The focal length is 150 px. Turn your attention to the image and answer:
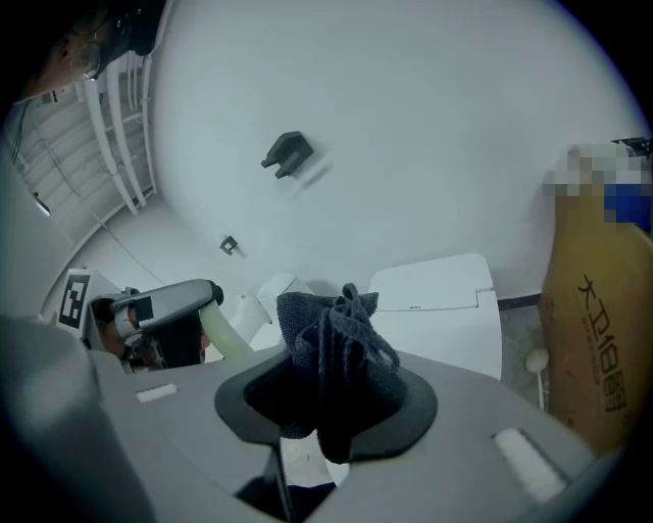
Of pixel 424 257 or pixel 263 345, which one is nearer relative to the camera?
pixel 424 257

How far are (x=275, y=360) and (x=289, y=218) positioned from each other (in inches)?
31.71

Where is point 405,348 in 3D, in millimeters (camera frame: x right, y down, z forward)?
(198, 210, 338)

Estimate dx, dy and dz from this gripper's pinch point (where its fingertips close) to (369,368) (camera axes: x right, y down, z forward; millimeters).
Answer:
(30, 3, -33)

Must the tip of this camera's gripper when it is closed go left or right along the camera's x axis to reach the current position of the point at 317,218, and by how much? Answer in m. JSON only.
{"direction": "left", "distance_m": 0.038}

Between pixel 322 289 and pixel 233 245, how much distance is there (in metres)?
0.950

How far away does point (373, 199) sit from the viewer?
531 mm

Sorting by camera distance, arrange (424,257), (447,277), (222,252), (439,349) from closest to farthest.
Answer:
1. (439,349)
2. (447,277)
3. (424,257)
4. (222,252)

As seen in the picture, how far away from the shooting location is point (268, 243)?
106.1 cm

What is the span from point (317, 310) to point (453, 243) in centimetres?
63.4

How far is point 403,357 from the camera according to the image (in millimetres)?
71

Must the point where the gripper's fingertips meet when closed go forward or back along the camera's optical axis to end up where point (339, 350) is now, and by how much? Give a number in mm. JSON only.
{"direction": "back", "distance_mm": 27}

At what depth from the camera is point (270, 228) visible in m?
0.929

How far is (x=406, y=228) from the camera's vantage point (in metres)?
0.547

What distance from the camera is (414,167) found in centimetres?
38.6

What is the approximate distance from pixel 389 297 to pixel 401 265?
261 mm

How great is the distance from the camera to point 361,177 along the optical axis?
49.1 centimetres

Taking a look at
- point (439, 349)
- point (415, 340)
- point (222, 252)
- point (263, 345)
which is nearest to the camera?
point (439, 349)

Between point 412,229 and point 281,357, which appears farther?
point 412,229

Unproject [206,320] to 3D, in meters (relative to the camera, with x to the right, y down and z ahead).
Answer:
(-0.117, 0.053, 0.122)

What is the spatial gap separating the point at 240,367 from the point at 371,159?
0.574 m

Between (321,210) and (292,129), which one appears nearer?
(292,129)

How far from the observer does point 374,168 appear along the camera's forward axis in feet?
1.466

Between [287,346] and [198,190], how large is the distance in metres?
1.587

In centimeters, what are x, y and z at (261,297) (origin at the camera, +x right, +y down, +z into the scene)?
(-44.9, 21.8, 99.2)

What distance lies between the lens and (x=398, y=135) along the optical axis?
0.343m

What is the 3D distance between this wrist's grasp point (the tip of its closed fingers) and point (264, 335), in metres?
0.934
